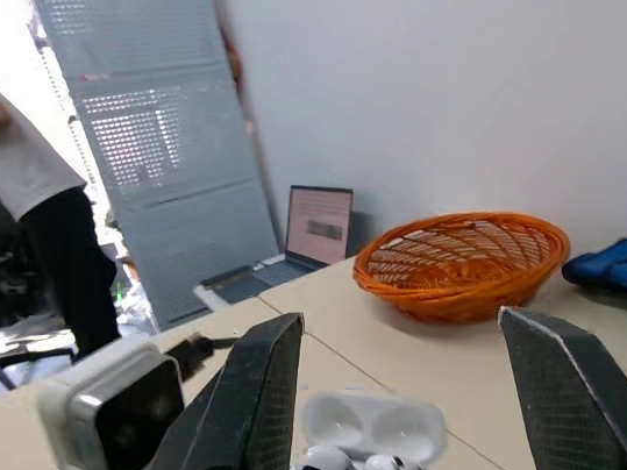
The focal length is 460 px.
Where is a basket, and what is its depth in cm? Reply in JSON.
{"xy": [448, 269], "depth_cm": 66.9}
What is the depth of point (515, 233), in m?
0.644
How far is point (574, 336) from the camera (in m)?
0.076
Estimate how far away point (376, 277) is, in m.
0.628
